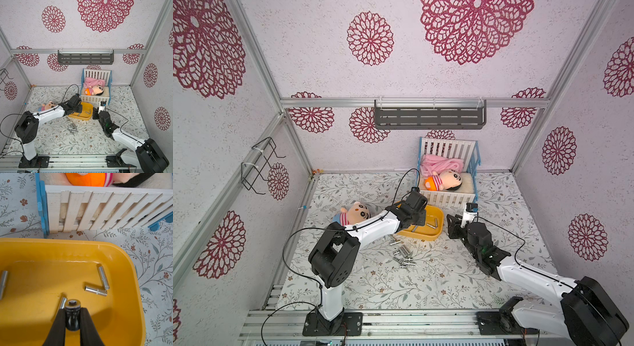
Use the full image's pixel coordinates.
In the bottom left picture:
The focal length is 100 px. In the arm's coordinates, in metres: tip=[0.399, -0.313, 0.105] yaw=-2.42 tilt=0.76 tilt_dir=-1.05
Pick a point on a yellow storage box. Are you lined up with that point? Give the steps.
Yellow storage box: at (48, 243)
Going straight down, the gripper lands at: (66, 301)
Offset right in the image ≈ -0.033 m
Offset up in the image ≈ 0.081 m
Image right, in the arm's axes = (cos(yaw), sin(yaw)) = (cos(-2.42), sin(-2.42)) = (-0.751, -0.661)
Image up, in the arm's axes = (-sin(yaw), cos(yaw)) = (0.661, -0.751)
Move = offset right × image right + offset up × image up = -0.033 × (-0.751, -0.661) + 0.081 × (0.661, -0.751) = (0.078, -0.039) m
Target = tip + move = (0.399, -0.313) + (0.078, -0.039) = (0.477, -0.352) m
Distance to move = √(0.078² + (-0.039)²) = 0.087 m
Lined up (within 0.02 m)? 0.087 ≥ 0.02, so no
